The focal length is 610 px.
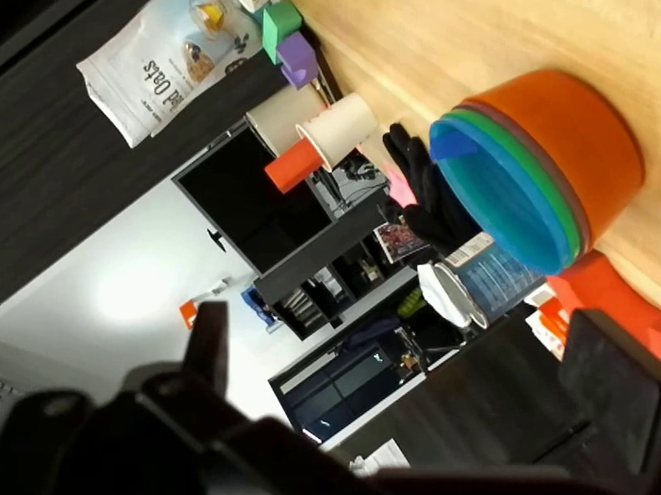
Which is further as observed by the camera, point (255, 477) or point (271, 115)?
point (271, 115)

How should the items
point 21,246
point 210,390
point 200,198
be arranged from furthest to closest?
point 200,198, point 21,246, point 210,390

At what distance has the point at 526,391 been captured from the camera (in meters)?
2.466

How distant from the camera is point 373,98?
2.423 feet

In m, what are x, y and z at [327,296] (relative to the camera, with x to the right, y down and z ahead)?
(-0.033, 0.426, 5.289)

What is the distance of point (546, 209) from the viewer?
1.109ft

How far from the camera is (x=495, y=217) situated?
1.450ft

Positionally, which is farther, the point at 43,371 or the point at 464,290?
the point at 43,371

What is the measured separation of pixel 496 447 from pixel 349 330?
3.416 meters

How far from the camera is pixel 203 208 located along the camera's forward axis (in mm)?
4362

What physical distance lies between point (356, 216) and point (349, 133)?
3.972 metres

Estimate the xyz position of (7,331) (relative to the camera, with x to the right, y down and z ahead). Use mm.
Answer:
(-2411, 632, 4417)

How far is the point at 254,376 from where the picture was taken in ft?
18.649

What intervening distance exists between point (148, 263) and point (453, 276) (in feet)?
14.048

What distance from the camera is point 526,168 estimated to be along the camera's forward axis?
33.5cm

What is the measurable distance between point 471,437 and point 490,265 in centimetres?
203.9

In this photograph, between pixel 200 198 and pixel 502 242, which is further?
pixel 200 198

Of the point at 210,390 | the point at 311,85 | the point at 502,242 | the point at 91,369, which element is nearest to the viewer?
the point at 210,390

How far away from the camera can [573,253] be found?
1.165 ft

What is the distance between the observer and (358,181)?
15.676ft

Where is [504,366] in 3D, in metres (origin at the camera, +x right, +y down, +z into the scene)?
(0.710, 0.492, 2.571)

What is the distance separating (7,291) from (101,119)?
47.3 centimetres

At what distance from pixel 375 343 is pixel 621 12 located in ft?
18.159
